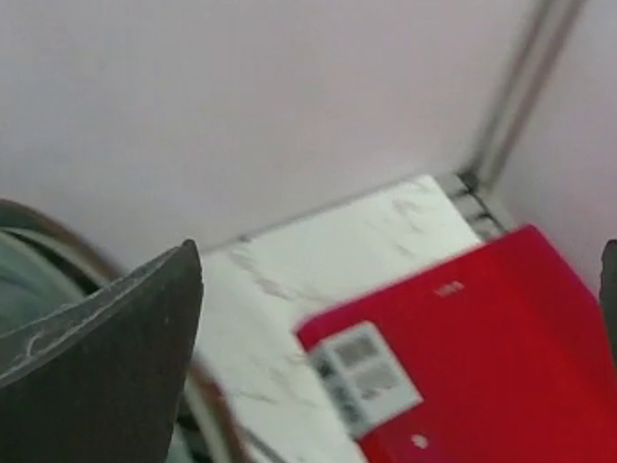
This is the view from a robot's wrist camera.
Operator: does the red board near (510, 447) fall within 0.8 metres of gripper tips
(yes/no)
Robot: yes
